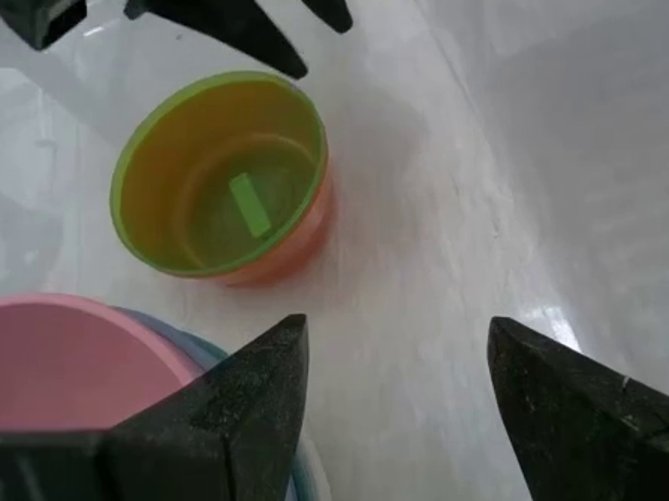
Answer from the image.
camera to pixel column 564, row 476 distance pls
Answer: roughly 74 mm
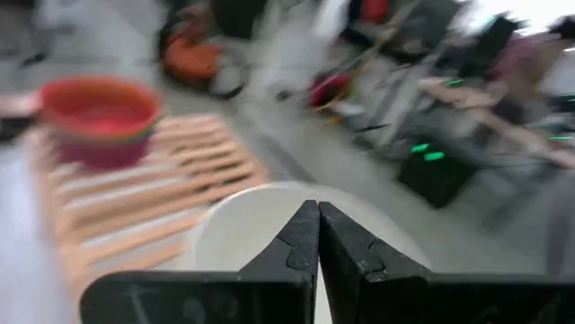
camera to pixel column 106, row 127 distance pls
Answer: roughly 329 mm
